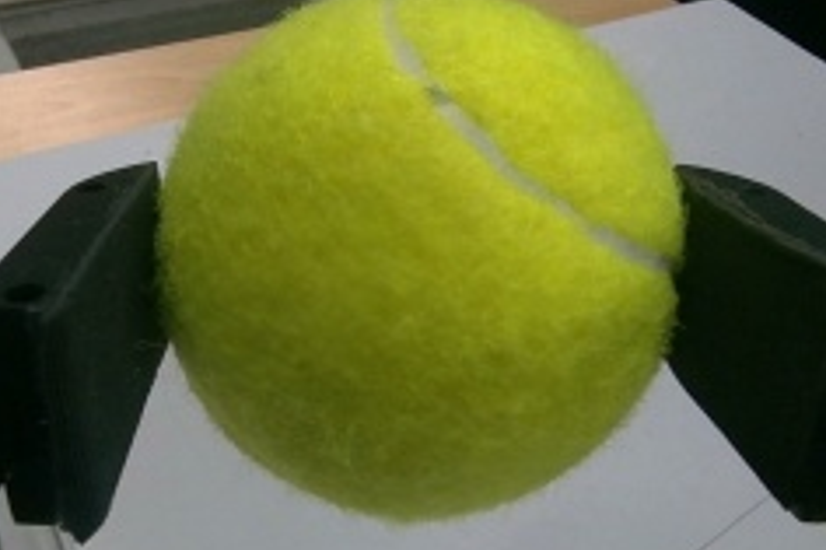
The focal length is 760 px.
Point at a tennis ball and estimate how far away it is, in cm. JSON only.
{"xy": [421, 222], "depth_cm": 8.1}
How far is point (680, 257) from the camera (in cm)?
10.0
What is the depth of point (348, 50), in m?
0.085
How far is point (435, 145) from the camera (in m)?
0.081
